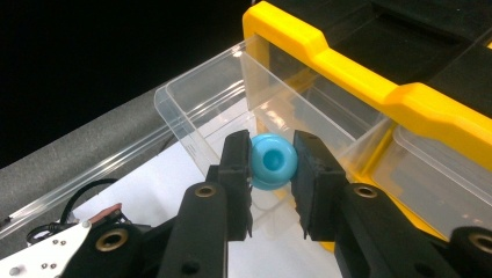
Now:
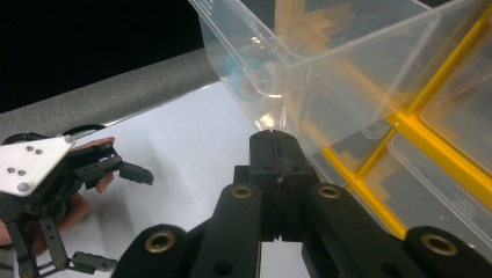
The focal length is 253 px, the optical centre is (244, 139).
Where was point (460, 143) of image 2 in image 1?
[402, 198]
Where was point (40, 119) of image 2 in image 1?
[38, 167]
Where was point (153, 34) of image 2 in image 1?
[136, 67]
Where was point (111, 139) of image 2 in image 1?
[119, 205]
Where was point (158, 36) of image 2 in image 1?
[141, 69]
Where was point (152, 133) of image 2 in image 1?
[154, 183]
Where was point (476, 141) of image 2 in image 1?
[412, 199]
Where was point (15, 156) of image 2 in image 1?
[45, 253]
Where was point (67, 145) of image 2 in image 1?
[86, 230]
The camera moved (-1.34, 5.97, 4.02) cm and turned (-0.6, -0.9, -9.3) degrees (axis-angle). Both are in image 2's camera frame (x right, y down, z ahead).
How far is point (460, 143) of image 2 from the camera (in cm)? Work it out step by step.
Same point in image 1: (402, 198)
Lens distortion: small
Corrected for the turn = (402, 198) rotated by (0.6, 0.9, 9.3) degrees = (396, 221)
Shift in y = 221 - 143 = 78 px
Pixels from centre = 221 - 139 = 82 px
Depth = (focal length * move down - pixels from centre * move ahead) / shift = (253 * 5.97 - 82 * 4.02) / 78 = (1510.41 - 329.64) / 78 = 1180.77 / 78 = 15.1 cm
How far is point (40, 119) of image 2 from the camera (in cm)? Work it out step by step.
Same point in image 1: (38, 167)
Lens distortion: small
Corrected for the turn = (38, 167) rotated by (0.6, 0.9, 9.3) degrees = (43, 131)
Shift in y = 131 - 119 = 12 px
Pixels from centre = 131 - 139 = -8 px
Depth = (focal length * move down - pixels from centre * move ahead) / shift = (253 * 5.97 - (-8) * 4.02) / 12 = (1510.41 - (-32.16)) / 12 = 1542.57 / 12 = 128.5 cm
